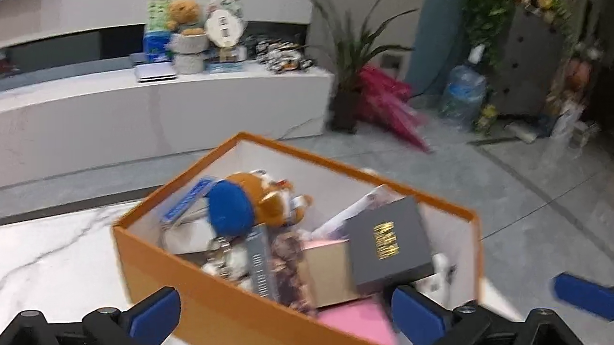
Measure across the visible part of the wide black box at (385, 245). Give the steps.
Real size ≈ 7.4 cm
Edges: (349, 257), (426, 234)
Size in the image = √((426 - 349)² + (257 - 234)²) = 80 px
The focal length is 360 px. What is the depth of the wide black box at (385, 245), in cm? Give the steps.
Depth = focal length × real size / size in the image = 360 × 7.4 / 80 = 33.3 cm
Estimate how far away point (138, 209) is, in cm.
28.6
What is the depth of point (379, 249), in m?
0.313
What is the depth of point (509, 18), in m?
1.704
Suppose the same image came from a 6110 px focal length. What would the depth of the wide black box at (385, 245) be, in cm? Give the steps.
Depth = focal length × real size / size in the image = 6110 × 7.4 / 80 = 565.2 cm
